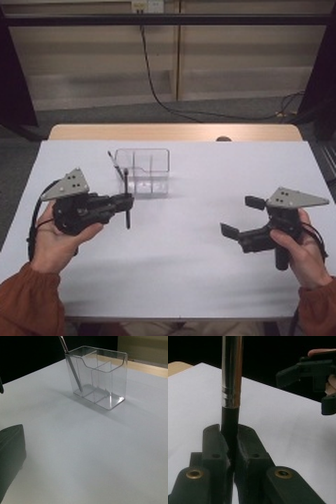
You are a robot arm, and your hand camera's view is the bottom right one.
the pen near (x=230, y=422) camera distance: 88 mm.
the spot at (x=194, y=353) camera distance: 1314 mm.
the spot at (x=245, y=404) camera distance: 500 mm.
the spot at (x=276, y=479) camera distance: 69 mm.
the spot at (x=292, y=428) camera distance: 457 mm.
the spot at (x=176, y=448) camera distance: 319 mm.
